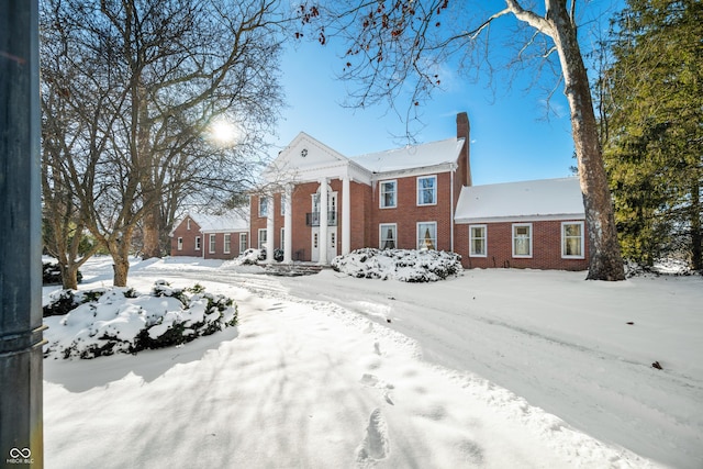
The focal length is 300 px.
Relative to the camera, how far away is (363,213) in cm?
1847

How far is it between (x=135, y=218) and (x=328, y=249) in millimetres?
13685

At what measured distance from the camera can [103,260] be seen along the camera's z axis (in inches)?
997

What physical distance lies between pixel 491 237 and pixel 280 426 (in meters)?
16.8

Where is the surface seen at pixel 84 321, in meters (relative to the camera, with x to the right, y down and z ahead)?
(-3.39, 1.10, 3.78)

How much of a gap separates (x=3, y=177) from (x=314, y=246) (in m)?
19.0

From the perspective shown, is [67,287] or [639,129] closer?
[67,287]

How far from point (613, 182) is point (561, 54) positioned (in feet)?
19.4

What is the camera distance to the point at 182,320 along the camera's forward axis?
4.11 metres

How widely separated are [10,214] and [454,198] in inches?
718

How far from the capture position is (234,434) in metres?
2.17

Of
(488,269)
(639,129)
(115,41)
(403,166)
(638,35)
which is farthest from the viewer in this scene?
(403,166)

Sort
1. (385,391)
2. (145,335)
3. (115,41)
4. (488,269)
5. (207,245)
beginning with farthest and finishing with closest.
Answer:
1. (207,245)
2. (488,269)
3. (115,41)
4. (145,335)
5. (385,391)

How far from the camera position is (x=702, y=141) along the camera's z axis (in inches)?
360

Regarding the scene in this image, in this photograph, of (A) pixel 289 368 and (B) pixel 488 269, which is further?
(B) pixel 488 269

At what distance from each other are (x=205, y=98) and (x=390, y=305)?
19.9 feet

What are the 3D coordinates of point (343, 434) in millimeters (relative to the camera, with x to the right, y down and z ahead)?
(-60, 1465, 2182)

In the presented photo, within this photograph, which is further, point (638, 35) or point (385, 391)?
point (638, 35)

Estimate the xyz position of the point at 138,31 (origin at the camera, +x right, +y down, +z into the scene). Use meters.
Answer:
(-3.39, -3.24, 4.74)

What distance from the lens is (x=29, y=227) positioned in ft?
3.12

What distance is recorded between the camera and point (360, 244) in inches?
715

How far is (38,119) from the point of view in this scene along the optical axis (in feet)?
3.18

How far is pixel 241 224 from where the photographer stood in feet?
86.7
